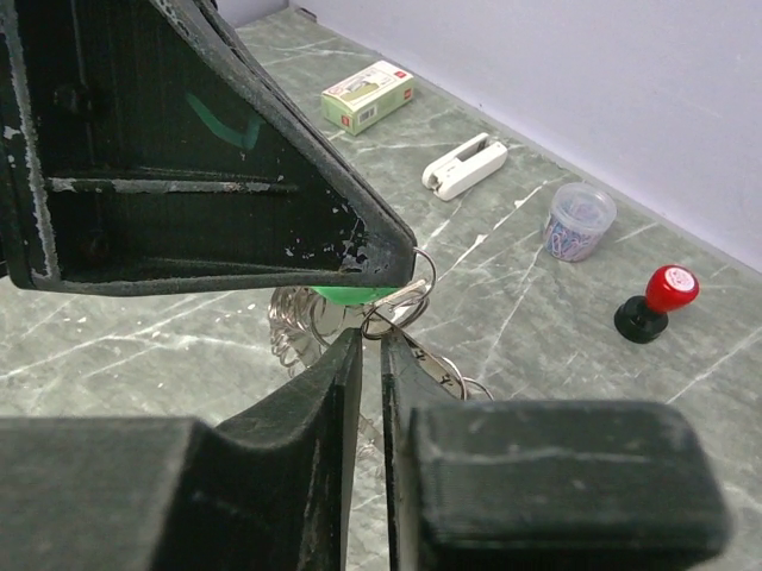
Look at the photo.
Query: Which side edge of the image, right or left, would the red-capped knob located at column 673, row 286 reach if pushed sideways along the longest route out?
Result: Left
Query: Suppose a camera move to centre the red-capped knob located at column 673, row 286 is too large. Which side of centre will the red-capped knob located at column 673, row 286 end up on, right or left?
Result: Left
